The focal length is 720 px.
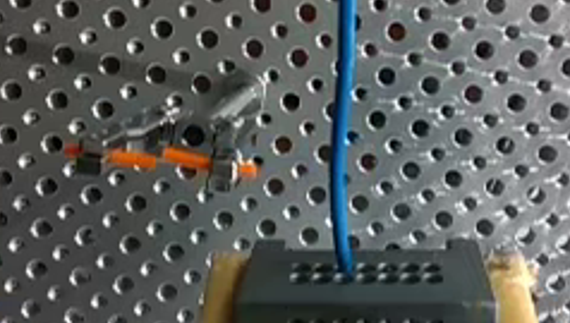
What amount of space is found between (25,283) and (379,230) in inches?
6.52

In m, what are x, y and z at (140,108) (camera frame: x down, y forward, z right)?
(-0.023, 0.326, -0.063)

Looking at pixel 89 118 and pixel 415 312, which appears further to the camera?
pixel 89 118

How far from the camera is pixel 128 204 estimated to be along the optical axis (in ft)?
1.11

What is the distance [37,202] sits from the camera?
13.40 inches

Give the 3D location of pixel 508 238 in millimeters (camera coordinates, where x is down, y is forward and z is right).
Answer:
(35, 323, 103)

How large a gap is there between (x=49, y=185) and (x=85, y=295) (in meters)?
0.05

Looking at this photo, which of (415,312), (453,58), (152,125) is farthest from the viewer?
(453,58)

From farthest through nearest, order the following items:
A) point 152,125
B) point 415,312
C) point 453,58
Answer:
1. point 453,58
2. point 152,125
3. point 415,312

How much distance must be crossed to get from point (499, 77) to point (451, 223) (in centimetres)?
7.0

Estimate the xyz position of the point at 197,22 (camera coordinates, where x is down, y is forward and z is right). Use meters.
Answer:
(-0.060, 0.317, -0.037)

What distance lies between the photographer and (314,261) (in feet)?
0.36

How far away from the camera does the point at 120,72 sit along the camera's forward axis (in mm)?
323

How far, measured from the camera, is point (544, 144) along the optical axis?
0.32 meters

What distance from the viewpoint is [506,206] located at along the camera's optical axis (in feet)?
1.06

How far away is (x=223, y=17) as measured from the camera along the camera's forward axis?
0.32 metres

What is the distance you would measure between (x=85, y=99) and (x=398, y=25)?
14.1 centimetres

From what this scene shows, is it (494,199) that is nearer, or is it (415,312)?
(415,312)

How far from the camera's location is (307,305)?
10.0 centimetres

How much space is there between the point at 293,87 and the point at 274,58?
0.049 feet

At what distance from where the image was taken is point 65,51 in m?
0.33

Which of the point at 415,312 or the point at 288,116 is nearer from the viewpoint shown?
the point at 415,312
